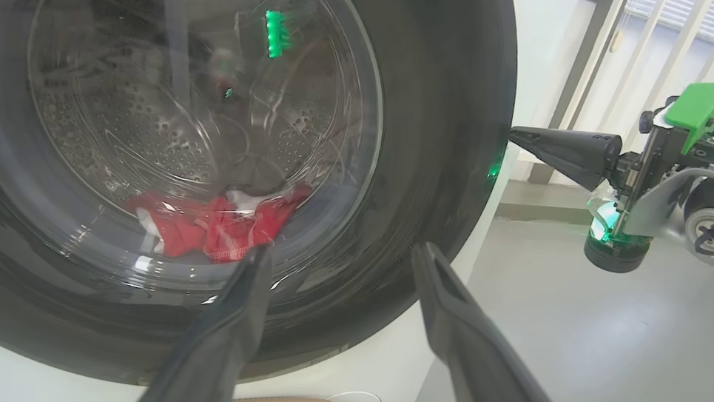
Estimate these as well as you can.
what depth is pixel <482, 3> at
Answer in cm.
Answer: 23.1 cm.
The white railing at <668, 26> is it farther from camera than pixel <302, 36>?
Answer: Yes.
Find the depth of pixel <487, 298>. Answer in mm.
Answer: 927 mm.
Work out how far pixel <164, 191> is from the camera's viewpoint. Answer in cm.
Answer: 36.4 cm.
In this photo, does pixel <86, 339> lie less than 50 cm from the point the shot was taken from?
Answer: Yes.
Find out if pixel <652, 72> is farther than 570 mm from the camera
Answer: Yes.
